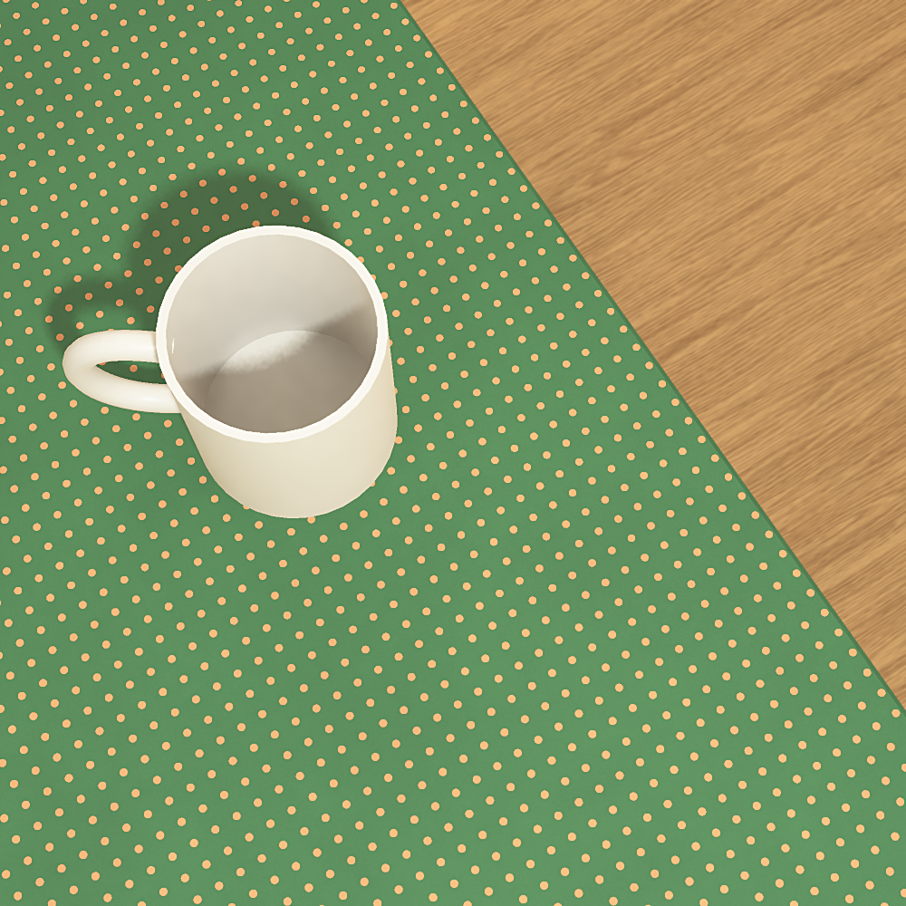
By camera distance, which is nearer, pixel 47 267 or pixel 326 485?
pixel 326 485

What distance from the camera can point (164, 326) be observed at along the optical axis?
0.571 metres

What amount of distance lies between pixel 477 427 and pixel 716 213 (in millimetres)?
922

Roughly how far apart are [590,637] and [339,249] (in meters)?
0.161

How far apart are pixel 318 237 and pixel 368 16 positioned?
15.8cm

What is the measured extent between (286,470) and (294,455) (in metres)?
0.016

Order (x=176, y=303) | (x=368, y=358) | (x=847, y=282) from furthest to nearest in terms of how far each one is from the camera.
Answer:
(x=847, y=282), (x=368, y=358), (x=176, y=303)

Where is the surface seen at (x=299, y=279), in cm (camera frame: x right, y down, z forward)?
(-5.1, -5.8, 61.4)

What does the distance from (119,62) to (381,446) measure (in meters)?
0.191

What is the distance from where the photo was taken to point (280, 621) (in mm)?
635

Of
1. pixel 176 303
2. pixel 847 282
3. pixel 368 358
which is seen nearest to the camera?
pixel 176 303

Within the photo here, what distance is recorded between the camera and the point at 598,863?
0.611 metres

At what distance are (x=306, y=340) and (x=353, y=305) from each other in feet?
0.171

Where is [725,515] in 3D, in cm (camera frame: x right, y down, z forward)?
(9.5, 2.2, 64.5)

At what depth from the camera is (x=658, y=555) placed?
0.641 m

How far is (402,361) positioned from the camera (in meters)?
0.662

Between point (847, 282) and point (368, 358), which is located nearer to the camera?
point (368, 358)

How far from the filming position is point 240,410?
653 mm

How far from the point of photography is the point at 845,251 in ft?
4.993

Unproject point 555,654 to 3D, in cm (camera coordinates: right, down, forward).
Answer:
(3.5, 6.9, 63.1)

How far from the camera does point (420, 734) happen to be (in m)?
0.623

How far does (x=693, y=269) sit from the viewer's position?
151.8cm
